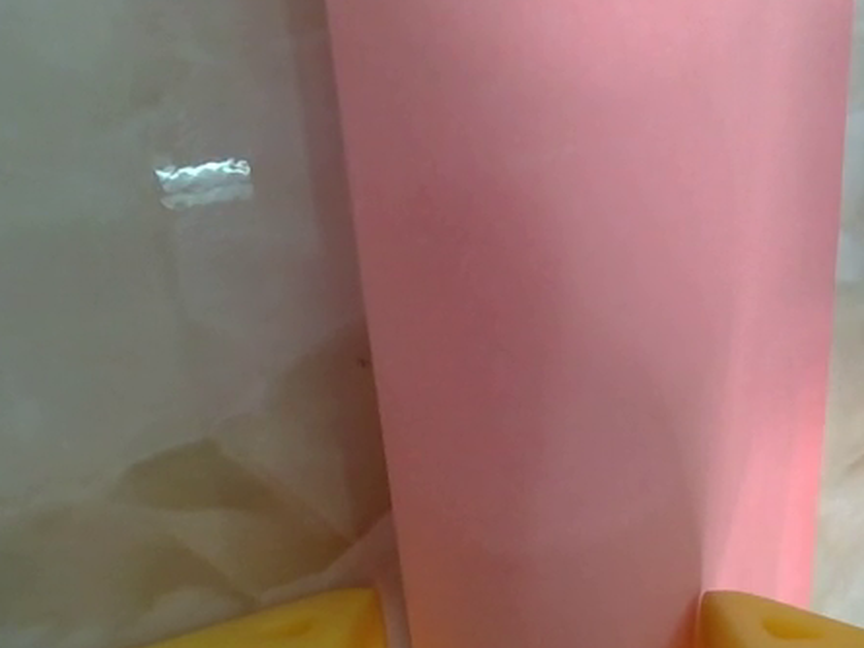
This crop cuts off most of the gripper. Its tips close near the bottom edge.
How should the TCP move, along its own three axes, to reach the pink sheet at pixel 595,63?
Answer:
0.5 cm to the right, 6.4 cm up and 1.4 cm forward
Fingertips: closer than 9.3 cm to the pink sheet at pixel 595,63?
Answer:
yes
